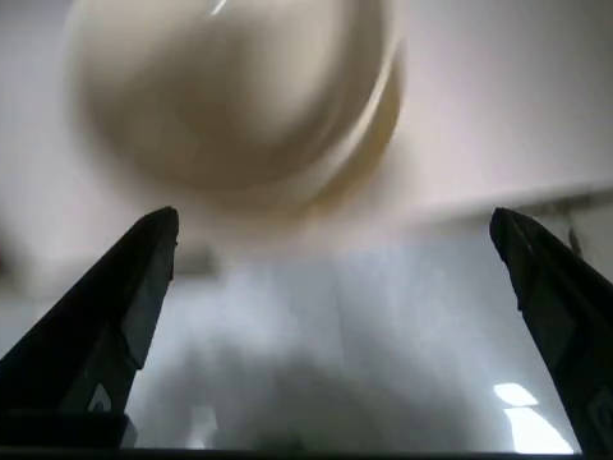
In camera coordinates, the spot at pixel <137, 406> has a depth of 72.7 cm.
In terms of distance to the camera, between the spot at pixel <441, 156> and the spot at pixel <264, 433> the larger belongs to the spot at pixel <264, 433>.
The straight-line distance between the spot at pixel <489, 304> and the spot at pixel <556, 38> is 43.1 cm.
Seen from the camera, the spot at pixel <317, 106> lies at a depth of 25.0 cm.
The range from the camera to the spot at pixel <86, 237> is 27.8 cm.
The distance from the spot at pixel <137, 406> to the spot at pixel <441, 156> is 70.6 cm.
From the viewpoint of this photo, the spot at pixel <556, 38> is 22.7 cm away.
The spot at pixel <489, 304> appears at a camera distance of 58.4 cm.
